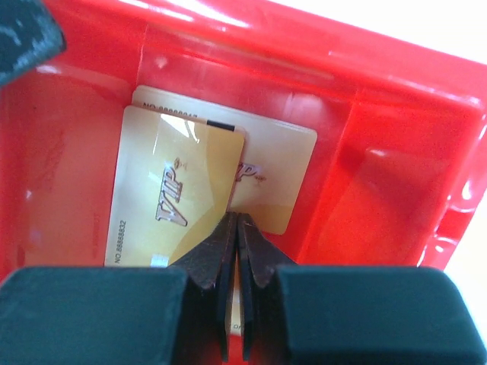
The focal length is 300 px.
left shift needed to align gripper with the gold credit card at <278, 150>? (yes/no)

no

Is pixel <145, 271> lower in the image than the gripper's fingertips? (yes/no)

yes

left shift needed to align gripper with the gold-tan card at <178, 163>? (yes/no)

yes

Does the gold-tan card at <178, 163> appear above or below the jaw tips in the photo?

above

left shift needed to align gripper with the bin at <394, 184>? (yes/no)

no

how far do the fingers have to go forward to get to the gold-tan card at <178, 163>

1.7 centimetres

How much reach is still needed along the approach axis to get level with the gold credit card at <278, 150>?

2.2 centimetres

